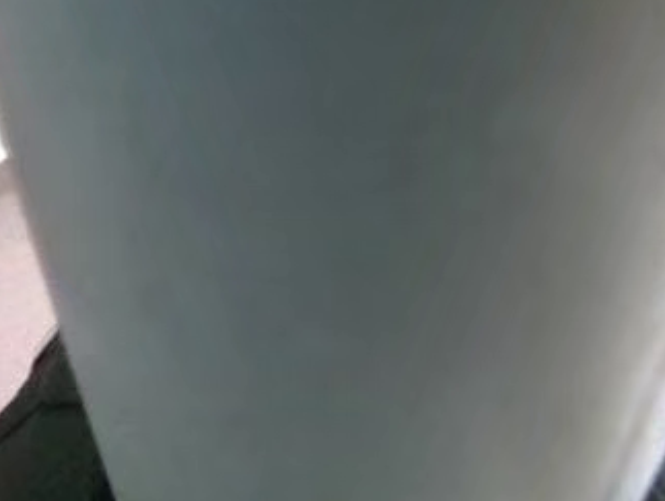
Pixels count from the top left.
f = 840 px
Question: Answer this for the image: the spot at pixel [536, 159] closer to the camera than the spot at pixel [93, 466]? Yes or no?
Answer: yes

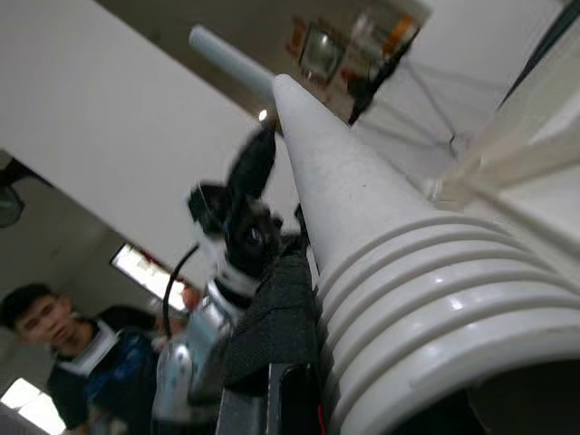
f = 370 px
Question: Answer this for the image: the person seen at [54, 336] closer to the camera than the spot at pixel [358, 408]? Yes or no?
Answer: no

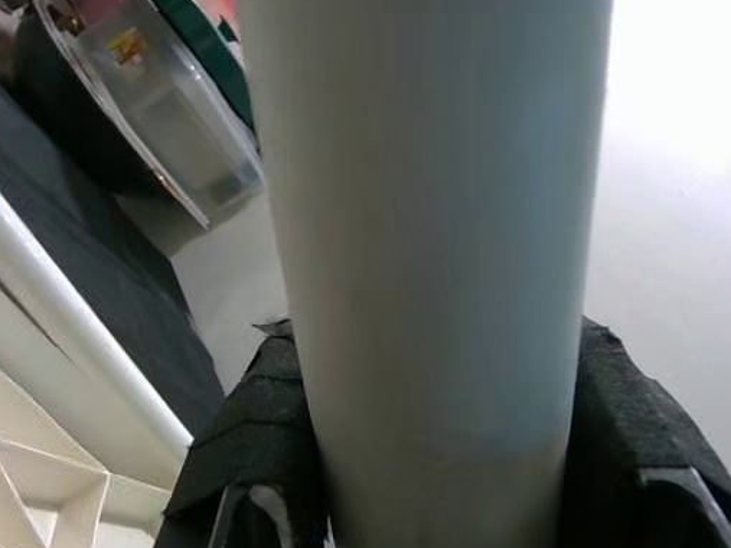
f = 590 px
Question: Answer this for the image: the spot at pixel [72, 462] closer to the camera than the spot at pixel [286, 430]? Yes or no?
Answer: no

